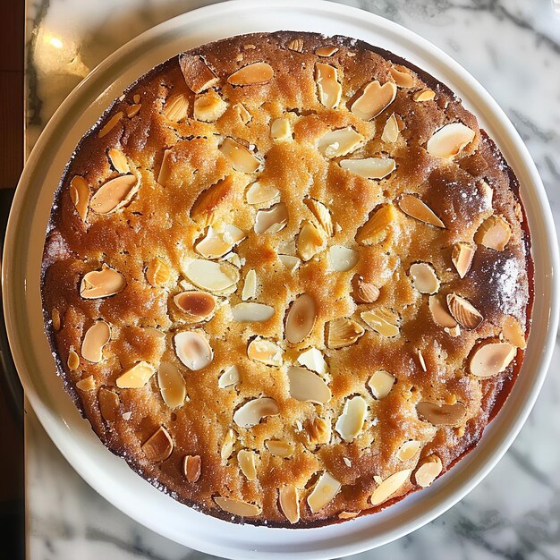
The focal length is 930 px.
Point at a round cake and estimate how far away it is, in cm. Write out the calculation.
Pixel: (289, 278)
Edge pixels: (203, 46), (375, 511)
Span in the image = sqrt((375 - 203)**2 + (511 - 46)**2) = 496 px
Physical span ~ 20.5 cm
Distance = focal length * physical span / span in the image = 930 * 20.5 / 496 = 38.4 cm
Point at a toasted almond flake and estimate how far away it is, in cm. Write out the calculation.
Pixel: (369, 166)
Edge pixels: (340, 165), (395, 167)
Span in the image = sqrt((395 - 340)**2 + (167 - 165)**2) = 55 px
Physical span ~ 2.3 cm
Distance = focal length * physical span / span in the image = 930 * 2.3 / 55 = 38.9 cm
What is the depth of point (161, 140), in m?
0.381
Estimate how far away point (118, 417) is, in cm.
38.6
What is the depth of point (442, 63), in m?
0.424
